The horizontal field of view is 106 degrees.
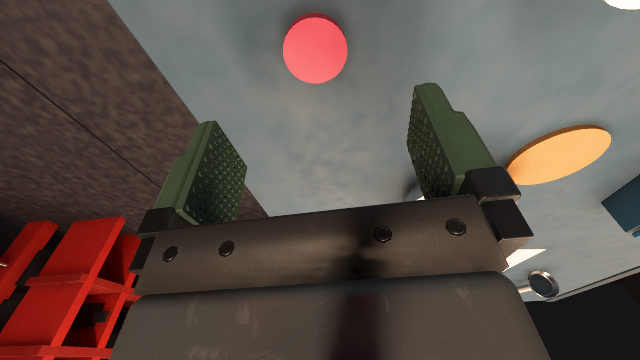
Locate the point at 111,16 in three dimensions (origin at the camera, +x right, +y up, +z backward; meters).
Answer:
(-0.713, 0.559, -0.829)

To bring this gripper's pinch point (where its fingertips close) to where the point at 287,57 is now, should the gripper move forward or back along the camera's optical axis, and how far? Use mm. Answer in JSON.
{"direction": "forward", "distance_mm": 39}

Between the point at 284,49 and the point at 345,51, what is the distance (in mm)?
41

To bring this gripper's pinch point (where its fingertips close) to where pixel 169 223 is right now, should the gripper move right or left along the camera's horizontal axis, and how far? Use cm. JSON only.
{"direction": "left", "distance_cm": 5.2}

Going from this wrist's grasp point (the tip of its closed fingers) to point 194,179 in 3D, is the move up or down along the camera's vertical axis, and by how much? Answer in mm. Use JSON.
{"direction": "down", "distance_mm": 25}

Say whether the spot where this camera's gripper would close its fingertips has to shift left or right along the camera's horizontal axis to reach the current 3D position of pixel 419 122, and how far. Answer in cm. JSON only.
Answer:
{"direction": "right", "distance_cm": 4.5}

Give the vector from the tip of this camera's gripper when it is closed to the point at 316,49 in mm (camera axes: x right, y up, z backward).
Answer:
(-1, 63, -35)

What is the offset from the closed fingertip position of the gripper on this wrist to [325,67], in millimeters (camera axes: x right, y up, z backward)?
(5, 56, -45)

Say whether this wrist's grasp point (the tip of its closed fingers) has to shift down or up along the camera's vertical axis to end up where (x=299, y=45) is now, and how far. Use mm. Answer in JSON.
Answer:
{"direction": "up", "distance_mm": 65}

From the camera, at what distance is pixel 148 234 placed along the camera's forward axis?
8.4 centimetres

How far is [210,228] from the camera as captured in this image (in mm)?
73

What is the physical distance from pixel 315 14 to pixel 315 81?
0.04m

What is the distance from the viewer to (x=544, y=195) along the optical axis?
33.0 centimetres

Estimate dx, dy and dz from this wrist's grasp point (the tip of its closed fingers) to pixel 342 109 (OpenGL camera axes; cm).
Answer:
(2.1, 3.7, -8.4)

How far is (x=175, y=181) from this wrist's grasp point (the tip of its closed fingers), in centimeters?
7.0

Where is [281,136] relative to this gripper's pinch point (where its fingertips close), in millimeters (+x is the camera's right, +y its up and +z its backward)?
(-36, 17, -108)

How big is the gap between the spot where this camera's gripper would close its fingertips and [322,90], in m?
0.08

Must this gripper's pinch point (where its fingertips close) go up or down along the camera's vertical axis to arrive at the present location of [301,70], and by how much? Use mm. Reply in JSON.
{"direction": "up", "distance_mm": 54}

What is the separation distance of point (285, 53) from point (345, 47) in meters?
0.04

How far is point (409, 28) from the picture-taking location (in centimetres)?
16.2
